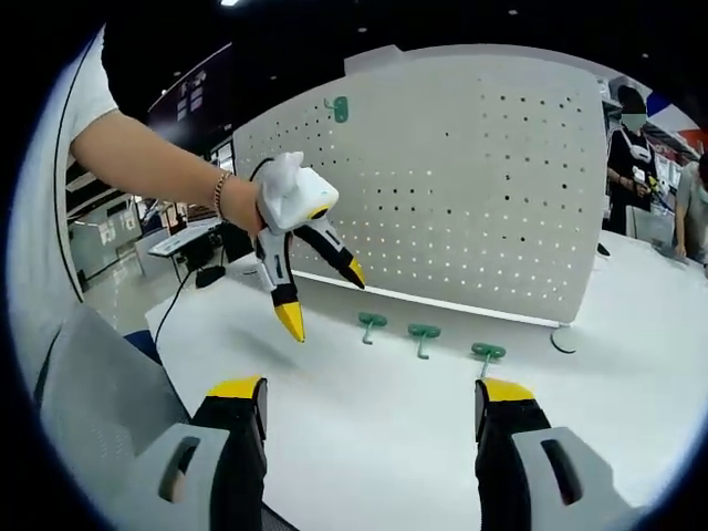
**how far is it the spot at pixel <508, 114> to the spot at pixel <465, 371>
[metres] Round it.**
about 0.31 metres

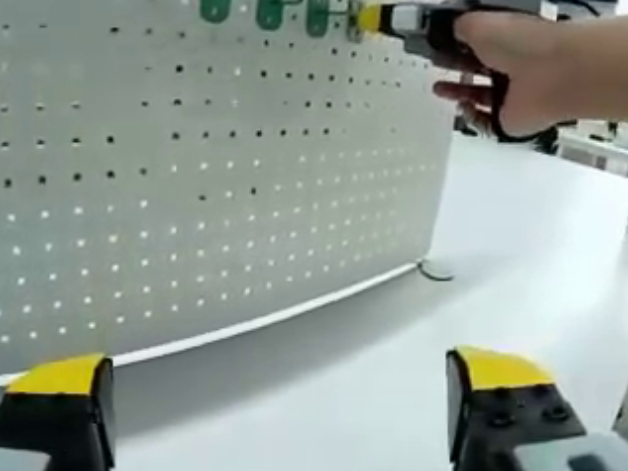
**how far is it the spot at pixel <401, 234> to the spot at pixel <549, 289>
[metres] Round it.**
about 0.26 metres

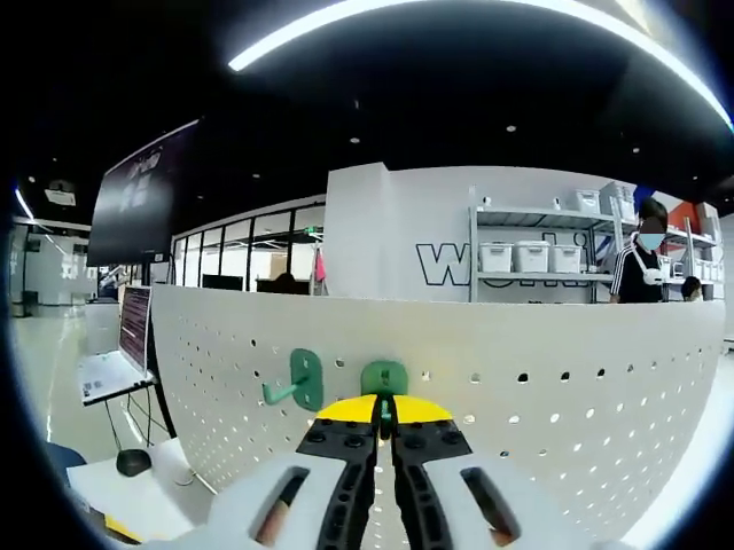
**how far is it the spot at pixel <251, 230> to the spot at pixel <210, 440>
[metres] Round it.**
about 4.56 metres

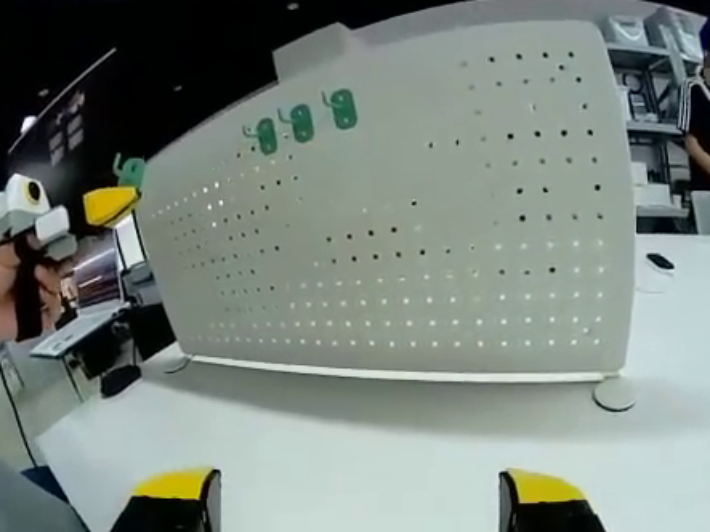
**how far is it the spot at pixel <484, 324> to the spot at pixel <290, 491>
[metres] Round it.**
about 0.25 metres

